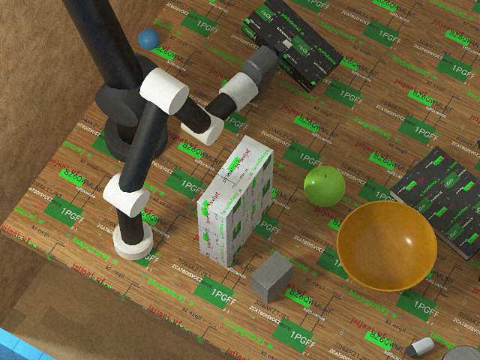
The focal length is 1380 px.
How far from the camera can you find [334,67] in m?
2.643

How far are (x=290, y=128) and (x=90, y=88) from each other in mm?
516

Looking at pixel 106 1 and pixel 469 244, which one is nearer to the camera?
pixel 106 1

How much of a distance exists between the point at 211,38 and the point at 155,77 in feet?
1.768

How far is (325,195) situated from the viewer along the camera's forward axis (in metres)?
2.522

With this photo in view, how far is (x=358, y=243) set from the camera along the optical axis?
2.528m

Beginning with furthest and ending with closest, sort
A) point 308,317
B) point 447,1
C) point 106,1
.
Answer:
point 447,1, point 308,317, point 106,1

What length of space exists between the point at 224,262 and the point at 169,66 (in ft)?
1.475

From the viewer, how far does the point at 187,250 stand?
2.533 metres

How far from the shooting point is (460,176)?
8.471 feet

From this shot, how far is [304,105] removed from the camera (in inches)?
105.57

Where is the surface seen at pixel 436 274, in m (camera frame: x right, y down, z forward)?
(0.358, 0.172, 2.511)

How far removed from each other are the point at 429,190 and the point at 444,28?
1.253 ft

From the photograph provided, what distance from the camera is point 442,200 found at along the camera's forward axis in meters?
2.558

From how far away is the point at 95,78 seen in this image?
294.6 centimetres

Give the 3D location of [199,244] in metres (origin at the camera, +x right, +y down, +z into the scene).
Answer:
(-0.072, 0.116, 2.496)

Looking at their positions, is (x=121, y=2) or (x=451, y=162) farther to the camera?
(x=121, y=2)
